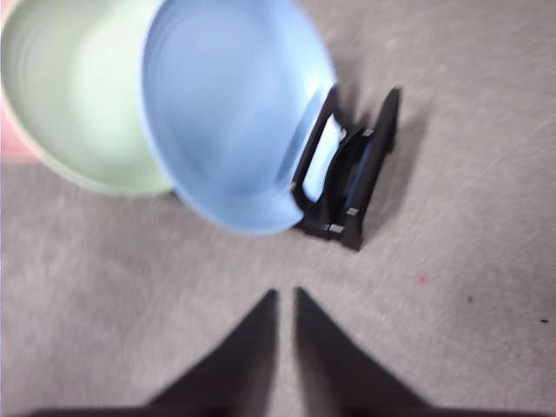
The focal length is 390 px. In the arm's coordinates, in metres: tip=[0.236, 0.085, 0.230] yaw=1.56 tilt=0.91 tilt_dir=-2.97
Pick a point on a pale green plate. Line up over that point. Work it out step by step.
Pale green plate: at (72, 51)
Going straight down, the gripper lands at: (343, 379)
Error right in the picture ≈ -0.205 m
Error up in the picture ≈ 0.248 m
Picture right, in the arm's axes = (cos(yaw), sin(yaw)) = (cos(1.56), sin(1.56)) = (0.011, 1.000)
Picture up, in the arm's axes = (-sin(yaw), cos(yaw)) = (-1.000, 0.011)
Move = error right × picture right + error up × picture up = -0.205 × (0.011, 1.000) + 0.248 × (-1.000, 0.011) = (-0.250, -0.202) m
Target = tip + move = (0.236, 0.085) + (-0.250, -0.202) = (-0.014, -0.117) m
Distance to move = √((-0.250)² + (-0.202)²) = 0.321 m
Already lined up (within 0.02 m)? 0.321 ≥ 0.02, so no
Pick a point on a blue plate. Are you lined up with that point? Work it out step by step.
Blue plate: at (238, 77)
Going straight down, the gripper lands at: (343, 379)
Error right in the picture ≈ -0.063 m
Error up in the picture ≈ 0.218 m
Picture right, in the arm's axes = (cos(yaw), sin(yaw)) = (cos(1.56), sin(1.56)) = (0.011, 1.000)
Picture up, in the arm's axes = (-sin(yaw), cos(yaw)) = (-1.000, 0.011)
Move = error right × picture right + error up × picture up = -0.063 × (0.011, 1.000) + 0.218 × (-1.000, 0.011) = (-0.219, -0.061) m
Target = tip + move = (0.236, 0.085) + (-0.219, -0.061) = (0.017, 0.024) m
Distance to move = √((-0.219)² + (-0.061)²) = 0.227 m
Lined up (within 0.02 m)? 0.227 ≥ 0.02, so no
